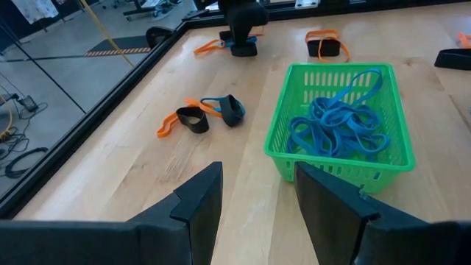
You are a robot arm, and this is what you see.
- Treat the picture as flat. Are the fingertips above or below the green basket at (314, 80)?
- below
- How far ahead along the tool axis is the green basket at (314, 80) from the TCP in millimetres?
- 206 millimeters
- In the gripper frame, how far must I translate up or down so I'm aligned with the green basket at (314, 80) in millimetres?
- 18 millimeters up
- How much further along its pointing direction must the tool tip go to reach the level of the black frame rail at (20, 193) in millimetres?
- 148 millimeters
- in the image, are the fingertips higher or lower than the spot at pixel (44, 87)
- lower
